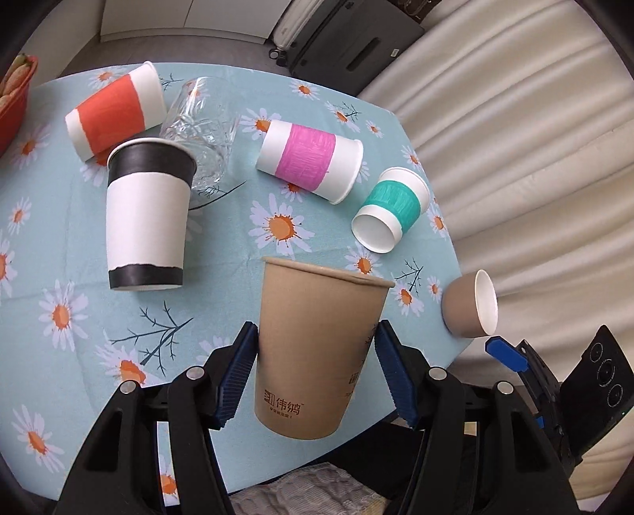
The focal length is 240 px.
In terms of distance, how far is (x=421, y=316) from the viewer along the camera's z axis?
311 mm

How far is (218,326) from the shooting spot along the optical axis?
0.180 metres

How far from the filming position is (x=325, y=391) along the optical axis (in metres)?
0.100

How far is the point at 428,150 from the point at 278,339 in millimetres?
1026

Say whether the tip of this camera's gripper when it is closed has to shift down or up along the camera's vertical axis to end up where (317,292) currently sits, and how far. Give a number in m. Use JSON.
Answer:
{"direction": "up", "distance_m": 0.024}

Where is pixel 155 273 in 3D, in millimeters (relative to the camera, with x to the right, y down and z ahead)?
(-95, 5, 120)

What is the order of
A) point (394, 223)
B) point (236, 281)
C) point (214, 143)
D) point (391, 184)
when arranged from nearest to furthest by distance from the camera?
point (214, 143) < point (236, 281) < point (394, 223) < point (391, 184)

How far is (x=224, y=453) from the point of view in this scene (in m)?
0.146

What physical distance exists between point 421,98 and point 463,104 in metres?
0.196

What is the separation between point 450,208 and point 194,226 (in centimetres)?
91.4

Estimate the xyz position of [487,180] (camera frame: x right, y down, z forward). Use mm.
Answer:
(603, -302, 679)

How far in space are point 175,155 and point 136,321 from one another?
0.123 m

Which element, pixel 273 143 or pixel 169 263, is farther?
pixel 273 143

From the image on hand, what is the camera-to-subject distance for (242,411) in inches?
6.59

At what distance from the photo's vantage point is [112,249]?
0.363 ft

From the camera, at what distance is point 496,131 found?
0.610 metres

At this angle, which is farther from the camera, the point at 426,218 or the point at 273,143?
the point at 426,218

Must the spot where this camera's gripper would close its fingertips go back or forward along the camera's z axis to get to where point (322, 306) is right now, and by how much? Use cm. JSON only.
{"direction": "back", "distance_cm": 3.5}

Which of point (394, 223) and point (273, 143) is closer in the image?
point (273, 143)

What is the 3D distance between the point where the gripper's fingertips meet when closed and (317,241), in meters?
0.136

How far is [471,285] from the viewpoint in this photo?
0.950ft

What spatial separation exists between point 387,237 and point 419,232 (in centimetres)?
14.4

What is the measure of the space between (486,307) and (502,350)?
19.8 centimetres

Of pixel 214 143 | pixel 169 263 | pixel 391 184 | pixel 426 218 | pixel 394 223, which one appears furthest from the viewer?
pixel 426 218

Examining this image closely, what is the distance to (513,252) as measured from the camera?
659mm

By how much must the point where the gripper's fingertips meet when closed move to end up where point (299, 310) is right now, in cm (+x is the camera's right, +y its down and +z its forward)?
(-0.7, -1.7, -3.3)

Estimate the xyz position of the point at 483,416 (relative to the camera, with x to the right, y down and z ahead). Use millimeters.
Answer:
(59, 53, 60)
